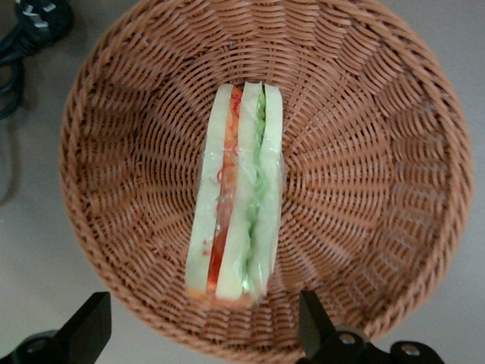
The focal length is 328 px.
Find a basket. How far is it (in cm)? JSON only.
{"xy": [383, 128], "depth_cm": 25.6}
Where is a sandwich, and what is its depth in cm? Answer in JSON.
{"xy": [235, 195], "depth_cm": 19.2}
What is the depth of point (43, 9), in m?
0.248
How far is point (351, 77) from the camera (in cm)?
24.9
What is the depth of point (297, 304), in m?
0.279
